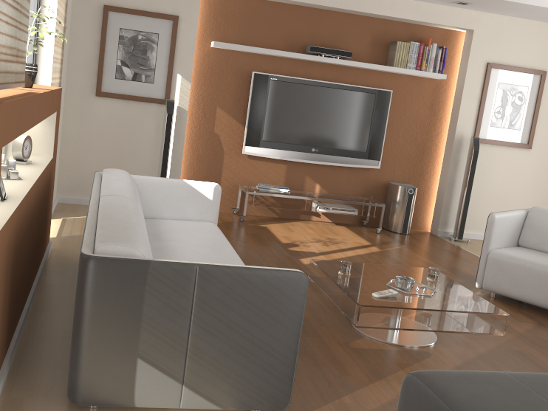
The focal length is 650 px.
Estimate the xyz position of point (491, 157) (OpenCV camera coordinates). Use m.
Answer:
(2.47, -0.55, 7.57)

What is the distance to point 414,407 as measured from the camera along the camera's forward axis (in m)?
2.60

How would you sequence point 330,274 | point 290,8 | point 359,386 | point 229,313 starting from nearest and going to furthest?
point 229,313, point 359,386, point 330,274, point 290,8

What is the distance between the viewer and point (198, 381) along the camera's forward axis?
2.63m

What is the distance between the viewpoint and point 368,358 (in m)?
3.60

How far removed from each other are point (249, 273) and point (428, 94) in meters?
5.47

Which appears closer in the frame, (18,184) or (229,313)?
(229,313)

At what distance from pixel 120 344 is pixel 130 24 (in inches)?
179

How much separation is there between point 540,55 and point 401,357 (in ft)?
16.7

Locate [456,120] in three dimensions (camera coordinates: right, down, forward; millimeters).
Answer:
(2034, -948, 7410)

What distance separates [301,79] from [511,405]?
16.7 ft

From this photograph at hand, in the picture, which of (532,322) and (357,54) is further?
(357,54)

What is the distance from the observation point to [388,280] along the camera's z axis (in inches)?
162

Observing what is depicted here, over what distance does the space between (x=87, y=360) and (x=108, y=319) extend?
0.18 metres

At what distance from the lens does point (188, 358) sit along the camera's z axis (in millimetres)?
2602

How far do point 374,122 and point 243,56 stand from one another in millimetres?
1626

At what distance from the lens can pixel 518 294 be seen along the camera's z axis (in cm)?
501

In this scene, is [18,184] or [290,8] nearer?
[18,184]

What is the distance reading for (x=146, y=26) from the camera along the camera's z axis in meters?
6.39

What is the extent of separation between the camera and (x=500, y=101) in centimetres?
746

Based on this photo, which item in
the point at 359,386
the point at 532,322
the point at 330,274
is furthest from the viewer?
the point at 532,322

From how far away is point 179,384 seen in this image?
2615 mm

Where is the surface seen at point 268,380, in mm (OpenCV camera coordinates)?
(-24, 719, 2701)
